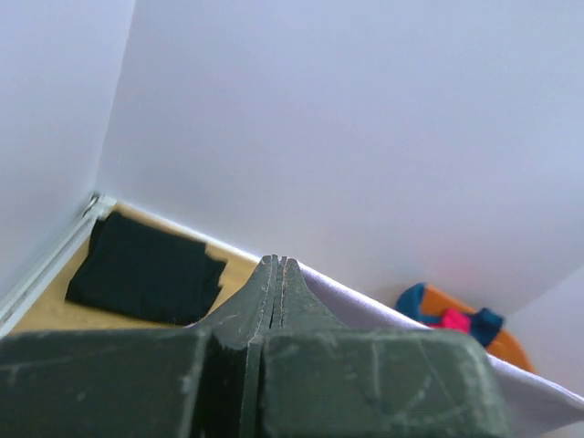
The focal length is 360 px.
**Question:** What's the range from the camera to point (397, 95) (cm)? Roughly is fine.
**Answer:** Approx. 70 centimetres.

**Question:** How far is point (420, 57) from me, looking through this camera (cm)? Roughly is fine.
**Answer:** Approx. 66 centimetres.

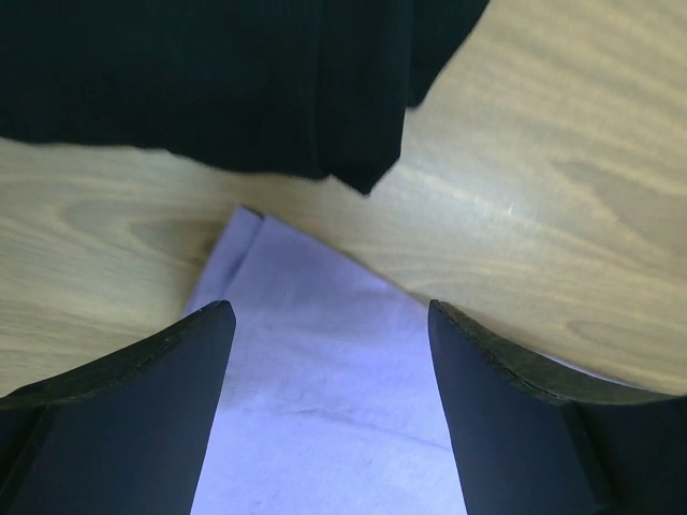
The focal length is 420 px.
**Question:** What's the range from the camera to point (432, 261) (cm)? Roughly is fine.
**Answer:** Approx. 19 centimetres.

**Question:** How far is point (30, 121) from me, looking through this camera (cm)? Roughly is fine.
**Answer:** Approx. 13 centimetres.

